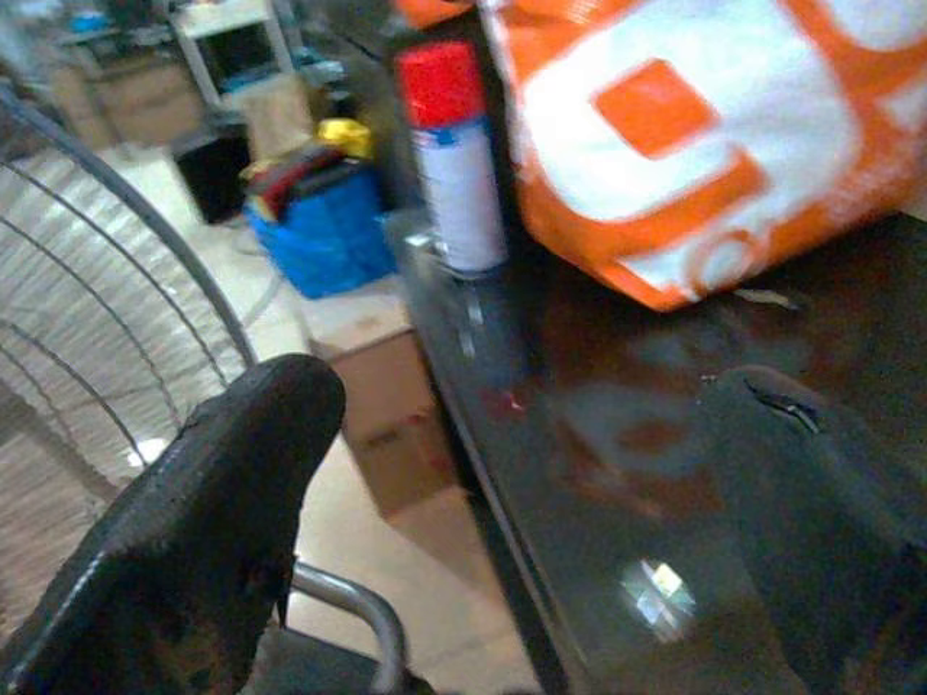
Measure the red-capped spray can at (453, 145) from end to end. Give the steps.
Actual size ≈ 19.4 cm
Edge pixels: (431, 44), (482, 270)
Size in pixels = √((482 - 431)² + (270 - 44)²) = 232 px
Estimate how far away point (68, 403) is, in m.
0.298
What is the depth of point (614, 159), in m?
0.389
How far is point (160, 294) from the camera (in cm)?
28.2
